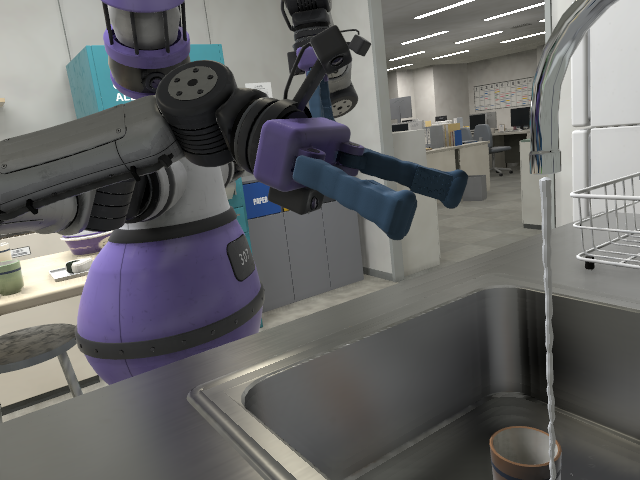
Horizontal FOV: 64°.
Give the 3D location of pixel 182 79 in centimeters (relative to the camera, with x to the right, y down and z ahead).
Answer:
(-11.4, -13.3, 42.5)

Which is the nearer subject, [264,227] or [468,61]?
[264,227]

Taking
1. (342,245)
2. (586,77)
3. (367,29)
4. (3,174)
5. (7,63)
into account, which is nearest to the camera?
(3,174)

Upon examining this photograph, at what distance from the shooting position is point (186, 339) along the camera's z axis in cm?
90.1

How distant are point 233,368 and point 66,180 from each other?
0.968 feet

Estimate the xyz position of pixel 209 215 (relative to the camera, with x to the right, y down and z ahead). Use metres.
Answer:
(-0.209, -0.046, 0.972)

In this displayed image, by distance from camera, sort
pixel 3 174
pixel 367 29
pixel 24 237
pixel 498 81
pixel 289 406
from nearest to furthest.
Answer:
pixel 3 174, pixel 289 406, pixel 24 237, pixel 367 29, pixel 498 81

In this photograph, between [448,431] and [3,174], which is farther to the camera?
[448,431]

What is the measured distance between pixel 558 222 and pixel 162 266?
7.624 ft

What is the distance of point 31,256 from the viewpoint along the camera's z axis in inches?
97.69

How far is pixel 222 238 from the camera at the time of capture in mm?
982

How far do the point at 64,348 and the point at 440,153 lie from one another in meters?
6.086

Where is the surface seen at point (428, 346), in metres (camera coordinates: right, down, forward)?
(0.152, 0.150, 0.723)

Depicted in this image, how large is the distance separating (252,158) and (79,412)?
359 mm

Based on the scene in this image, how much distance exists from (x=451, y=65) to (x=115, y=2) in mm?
16900

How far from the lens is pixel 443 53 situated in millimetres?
13225

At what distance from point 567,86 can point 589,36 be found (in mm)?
986

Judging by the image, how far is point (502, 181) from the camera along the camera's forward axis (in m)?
8.352

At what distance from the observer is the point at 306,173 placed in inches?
13.92

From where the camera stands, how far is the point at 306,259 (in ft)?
11.984

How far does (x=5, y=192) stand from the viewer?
41.9cm

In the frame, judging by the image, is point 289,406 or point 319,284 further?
point 319,284

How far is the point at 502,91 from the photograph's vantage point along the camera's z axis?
622.50 inches
